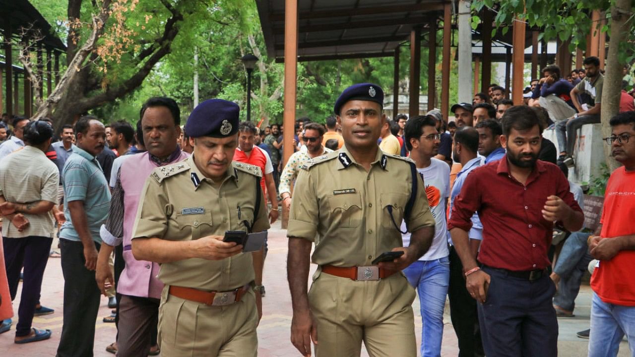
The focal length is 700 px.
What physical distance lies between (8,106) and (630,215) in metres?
34.2

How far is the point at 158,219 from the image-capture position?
12.1 ft

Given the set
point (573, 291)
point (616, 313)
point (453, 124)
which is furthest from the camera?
point (453, 124)

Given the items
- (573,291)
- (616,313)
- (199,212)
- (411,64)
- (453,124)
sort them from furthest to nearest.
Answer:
1. (411,64)
2. (453,124)
3. (573,291)
4. (616,313)
5. (199,212)

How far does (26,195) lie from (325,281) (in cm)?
488

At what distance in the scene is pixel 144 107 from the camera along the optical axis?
4887mm

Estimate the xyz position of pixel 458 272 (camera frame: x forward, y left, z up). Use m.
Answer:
(6.21, -1.24, -0.83)

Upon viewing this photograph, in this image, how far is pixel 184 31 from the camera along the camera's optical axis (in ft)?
78.2

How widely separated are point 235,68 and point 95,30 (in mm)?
22025

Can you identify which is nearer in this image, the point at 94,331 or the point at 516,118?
the point at 516,118

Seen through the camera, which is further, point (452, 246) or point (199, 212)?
point (452, 246)

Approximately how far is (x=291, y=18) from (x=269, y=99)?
2362 cm

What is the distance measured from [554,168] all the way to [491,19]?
16084mm

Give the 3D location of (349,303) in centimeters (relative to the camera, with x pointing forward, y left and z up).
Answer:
(375, -17, -66)

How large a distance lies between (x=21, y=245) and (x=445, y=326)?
4.71 m

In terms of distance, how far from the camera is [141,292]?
4445 millimetres

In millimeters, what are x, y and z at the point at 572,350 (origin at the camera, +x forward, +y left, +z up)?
(6672, -2414, -1629)

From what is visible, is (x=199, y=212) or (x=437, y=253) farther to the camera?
(x=437, y=253)

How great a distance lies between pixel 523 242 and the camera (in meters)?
4.27

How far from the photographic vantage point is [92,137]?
6207mm

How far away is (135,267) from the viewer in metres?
4.52

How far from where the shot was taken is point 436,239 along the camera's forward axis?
585cm

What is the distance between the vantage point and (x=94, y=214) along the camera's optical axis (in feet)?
20.6
